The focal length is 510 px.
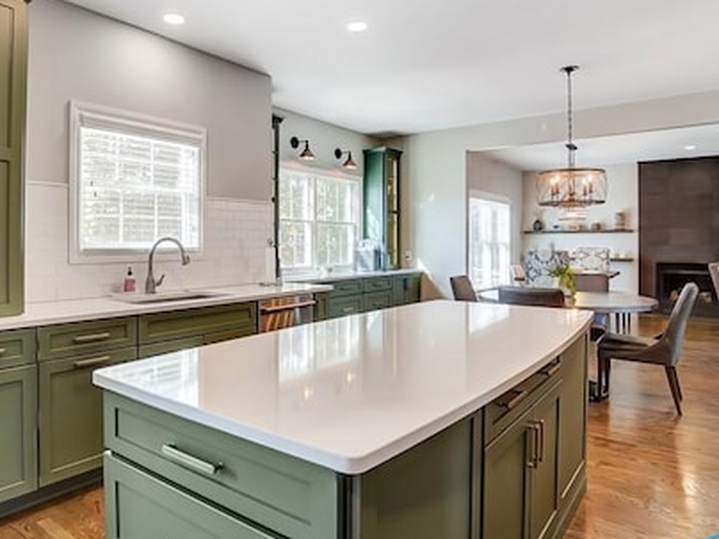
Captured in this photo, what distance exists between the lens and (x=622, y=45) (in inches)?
152

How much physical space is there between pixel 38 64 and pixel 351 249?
4.25 metres

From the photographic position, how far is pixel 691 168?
902cm

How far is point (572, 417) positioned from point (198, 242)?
8.74ft

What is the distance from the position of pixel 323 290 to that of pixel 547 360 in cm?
261

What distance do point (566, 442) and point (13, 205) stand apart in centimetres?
273

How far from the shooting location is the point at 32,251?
9.01 feet

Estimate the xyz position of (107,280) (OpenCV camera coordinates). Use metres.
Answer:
(-1.63, 0.07, 3.14)

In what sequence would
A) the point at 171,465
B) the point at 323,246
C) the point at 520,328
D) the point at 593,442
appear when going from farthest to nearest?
the point at 323,246
the point at 593,442
the point at 520,328
the point at 171,465

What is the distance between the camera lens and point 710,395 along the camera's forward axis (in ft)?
14.9

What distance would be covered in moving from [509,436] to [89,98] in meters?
2.99

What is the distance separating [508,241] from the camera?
9.59m

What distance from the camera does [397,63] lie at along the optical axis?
4134mm

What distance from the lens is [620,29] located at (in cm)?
358

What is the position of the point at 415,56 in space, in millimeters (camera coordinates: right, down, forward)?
(426, -1688, 3983)

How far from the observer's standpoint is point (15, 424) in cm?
220

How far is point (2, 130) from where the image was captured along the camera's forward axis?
7.39 ft

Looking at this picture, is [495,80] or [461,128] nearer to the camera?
[495,80]

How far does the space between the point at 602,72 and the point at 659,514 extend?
3.44 meters

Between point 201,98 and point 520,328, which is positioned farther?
point 201,98

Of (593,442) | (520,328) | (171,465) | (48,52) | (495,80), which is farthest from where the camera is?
(495,80)

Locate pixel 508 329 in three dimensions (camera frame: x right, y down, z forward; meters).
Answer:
(0.59, 0.24, 2.17)

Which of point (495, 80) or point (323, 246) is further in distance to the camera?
point (323, 246)
